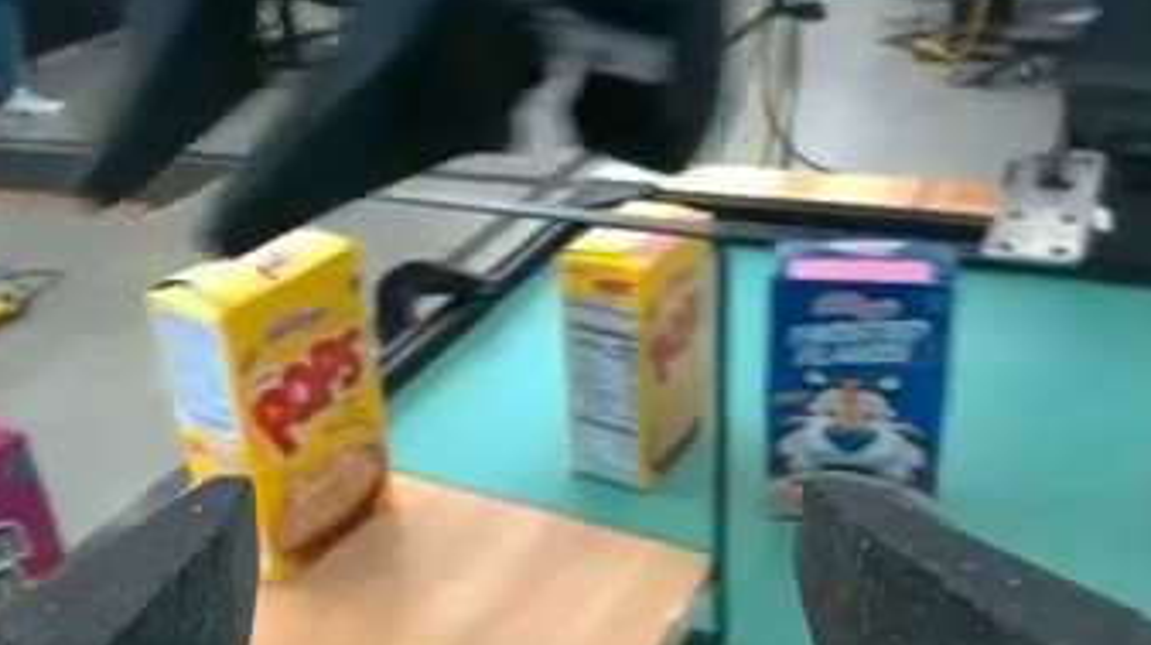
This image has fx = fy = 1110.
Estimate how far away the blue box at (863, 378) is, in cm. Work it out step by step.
True span ≈ 6.9 cm
Endpoints: (770, 378), (944, 378)
Span in the image = 944 - 770 = 174 px
Distance from the camera = focal length * true span / span in the image = 1110 * 6.9 / 174 = 44.0 cm
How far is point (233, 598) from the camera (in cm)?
9.7
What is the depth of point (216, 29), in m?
0.264
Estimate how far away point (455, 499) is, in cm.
47.2
